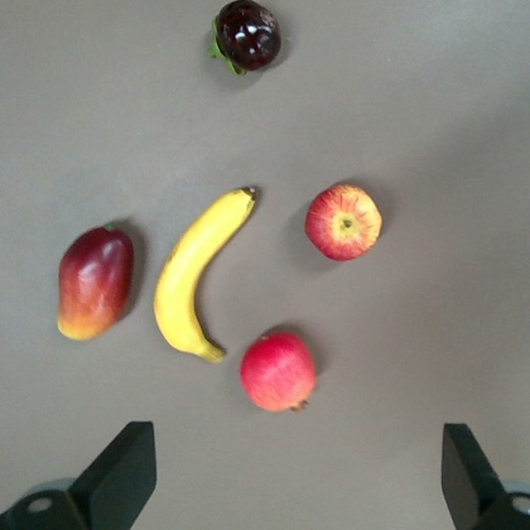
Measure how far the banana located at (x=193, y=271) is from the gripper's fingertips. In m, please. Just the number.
0.357
